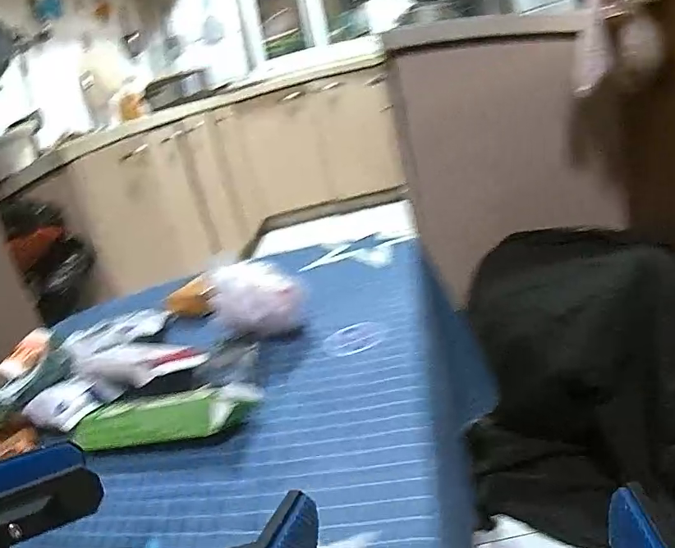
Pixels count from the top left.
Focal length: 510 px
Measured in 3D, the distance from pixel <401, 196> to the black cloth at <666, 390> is 2.09m.
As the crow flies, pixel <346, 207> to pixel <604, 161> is 1.75m.
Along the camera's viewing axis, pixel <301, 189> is 2.69m out.
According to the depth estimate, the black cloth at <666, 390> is 0.62m from the camera.
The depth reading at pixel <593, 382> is 0.69m.
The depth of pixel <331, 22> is 2.82m.
